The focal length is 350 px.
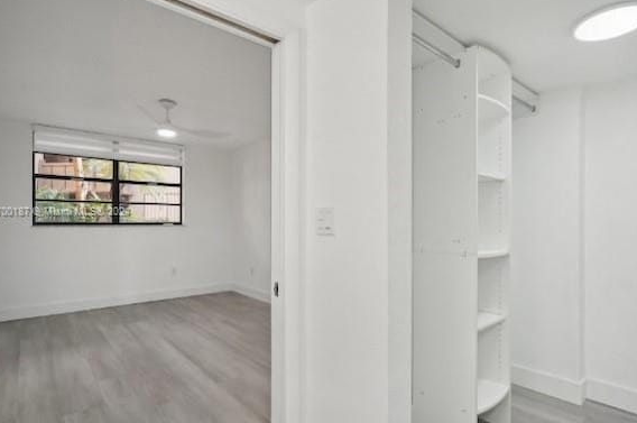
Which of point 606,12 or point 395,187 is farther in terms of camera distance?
point 606,12

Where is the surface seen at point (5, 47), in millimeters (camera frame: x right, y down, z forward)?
(-2206, -1156, 2587)

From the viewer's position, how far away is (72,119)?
14.2 ft

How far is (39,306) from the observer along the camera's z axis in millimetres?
4573

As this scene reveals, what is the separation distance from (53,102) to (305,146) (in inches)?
137

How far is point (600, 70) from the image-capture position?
7.23 ft

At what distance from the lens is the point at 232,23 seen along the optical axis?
59.4 inches

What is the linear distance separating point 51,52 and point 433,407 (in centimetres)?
350

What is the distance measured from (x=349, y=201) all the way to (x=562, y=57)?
68.5 inches

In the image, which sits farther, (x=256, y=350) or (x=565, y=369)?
(x=256, y=350)

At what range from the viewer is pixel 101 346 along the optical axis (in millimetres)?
3565

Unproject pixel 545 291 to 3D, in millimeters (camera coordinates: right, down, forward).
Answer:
(1731, 606, 2592)

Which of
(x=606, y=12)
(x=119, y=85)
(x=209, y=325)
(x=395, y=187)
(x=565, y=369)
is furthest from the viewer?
(x=209, y=325)

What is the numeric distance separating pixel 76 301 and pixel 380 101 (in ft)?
16.9

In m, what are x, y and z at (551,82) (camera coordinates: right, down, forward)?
(1.67, -0.92, 2.44)

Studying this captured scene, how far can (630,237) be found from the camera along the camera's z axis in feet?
7.48

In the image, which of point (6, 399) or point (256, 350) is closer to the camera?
point (6, 399)

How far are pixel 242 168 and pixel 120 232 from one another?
2.03 m

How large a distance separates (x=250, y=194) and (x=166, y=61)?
3.17m

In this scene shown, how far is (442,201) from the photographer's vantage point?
6.51 ft

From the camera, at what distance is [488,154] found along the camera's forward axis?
226 cm

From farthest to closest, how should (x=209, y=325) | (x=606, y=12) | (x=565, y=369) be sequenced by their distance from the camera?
(x=209, y=325) > (x=565, y=369) > (x=606, y=12)

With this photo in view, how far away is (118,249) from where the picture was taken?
5.10m
